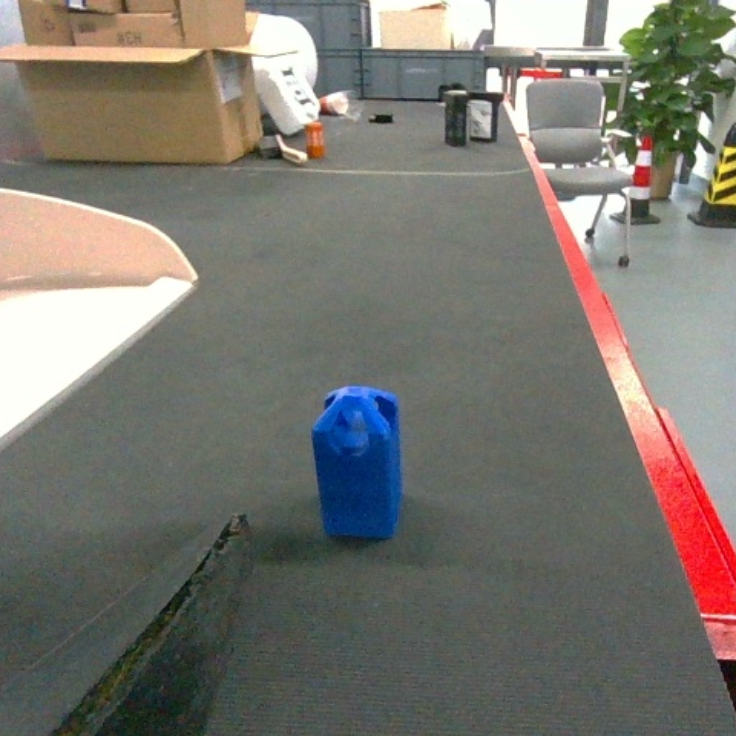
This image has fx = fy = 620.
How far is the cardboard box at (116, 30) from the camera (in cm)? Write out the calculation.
Physical span ≈ 24.9 cm
Edges: (72, 30), (181, 30)
Apparent span = 181 − 72 = 109 px
Distance = focal length × physical span ÷ apparent span = 620 × 24.9 ÷ 109 = 141.6 cm
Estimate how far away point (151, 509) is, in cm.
42.5
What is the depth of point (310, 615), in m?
0.35
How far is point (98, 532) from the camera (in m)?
0.41
